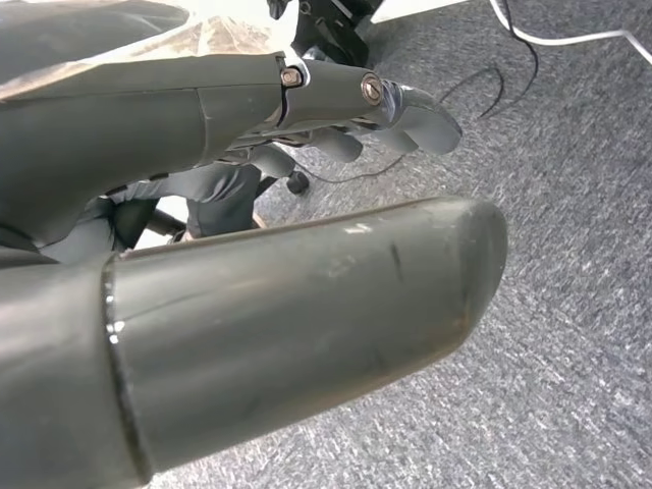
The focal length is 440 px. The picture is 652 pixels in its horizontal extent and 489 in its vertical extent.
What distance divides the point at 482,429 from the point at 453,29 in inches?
34.78

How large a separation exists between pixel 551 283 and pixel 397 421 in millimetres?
329

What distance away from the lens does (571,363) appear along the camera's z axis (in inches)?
22.61

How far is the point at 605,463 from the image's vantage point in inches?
19.92

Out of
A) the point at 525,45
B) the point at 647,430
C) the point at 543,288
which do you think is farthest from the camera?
the point at 525,45

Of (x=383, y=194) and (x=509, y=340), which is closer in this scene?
(x=509, y=340)

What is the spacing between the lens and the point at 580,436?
0.534m

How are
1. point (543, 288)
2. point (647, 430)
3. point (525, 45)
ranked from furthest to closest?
point (525, 45) > point (543, 288) > point (647, 430)

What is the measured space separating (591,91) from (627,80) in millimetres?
51

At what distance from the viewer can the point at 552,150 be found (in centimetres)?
72.4

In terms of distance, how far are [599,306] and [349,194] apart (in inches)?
24.22

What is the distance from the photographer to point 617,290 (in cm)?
56.9

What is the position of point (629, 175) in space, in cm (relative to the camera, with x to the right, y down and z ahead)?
(43.4, -9.9, 61.7)

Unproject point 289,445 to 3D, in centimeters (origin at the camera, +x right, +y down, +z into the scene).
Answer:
(-7.0, 39.4, 86.0)

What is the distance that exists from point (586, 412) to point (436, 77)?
0.764m

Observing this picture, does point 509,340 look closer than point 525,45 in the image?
Yes

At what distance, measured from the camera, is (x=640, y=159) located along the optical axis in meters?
0.615

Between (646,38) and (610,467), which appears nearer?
(610,467)

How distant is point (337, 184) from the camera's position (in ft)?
3.674

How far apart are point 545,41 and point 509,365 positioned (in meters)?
0.609

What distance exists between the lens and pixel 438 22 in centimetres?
108.9

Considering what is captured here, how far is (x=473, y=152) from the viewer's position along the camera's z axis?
84.5 cm

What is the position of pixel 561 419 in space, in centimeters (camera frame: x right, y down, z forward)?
(30.5, 22.6, 55.7)
